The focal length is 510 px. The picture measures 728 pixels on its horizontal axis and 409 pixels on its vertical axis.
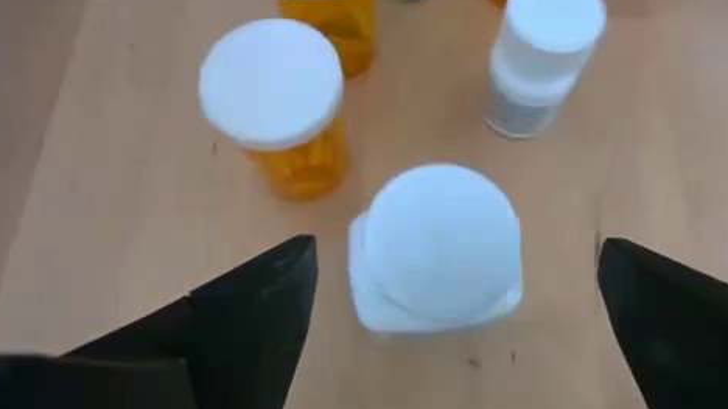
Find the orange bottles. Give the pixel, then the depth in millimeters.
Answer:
(276, 104), 169 millimeters

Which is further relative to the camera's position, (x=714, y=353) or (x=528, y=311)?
(x=528, y=311)

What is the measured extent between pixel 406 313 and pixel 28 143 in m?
0.199

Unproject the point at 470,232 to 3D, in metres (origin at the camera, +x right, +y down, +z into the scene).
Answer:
(0.029, 0.008, 0.135)

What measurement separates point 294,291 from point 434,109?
0.531 ft

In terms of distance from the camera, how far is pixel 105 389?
0.050 metres

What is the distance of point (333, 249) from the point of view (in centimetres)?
21.8

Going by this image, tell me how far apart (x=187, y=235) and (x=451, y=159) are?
12.0 cm

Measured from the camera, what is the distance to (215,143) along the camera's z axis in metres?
0.237

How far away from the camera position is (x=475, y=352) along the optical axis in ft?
0.660

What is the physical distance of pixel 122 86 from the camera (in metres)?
0.249

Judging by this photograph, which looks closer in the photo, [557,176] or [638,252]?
[638,252]

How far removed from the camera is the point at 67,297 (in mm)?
216

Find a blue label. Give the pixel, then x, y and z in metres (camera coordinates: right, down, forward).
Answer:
(436, 248), at (0.020, 0.012, 0.134)

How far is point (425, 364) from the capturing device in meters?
0.201

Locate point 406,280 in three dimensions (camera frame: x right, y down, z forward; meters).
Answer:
(0.011, 0.020, 0.132)

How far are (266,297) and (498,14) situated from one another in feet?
0.743

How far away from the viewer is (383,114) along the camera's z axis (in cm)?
23.9

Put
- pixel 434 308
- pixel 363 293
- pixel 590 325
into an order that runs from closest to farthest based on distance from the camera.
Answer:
pixel 434 308 → pixel 363 293 → pixel 590 325
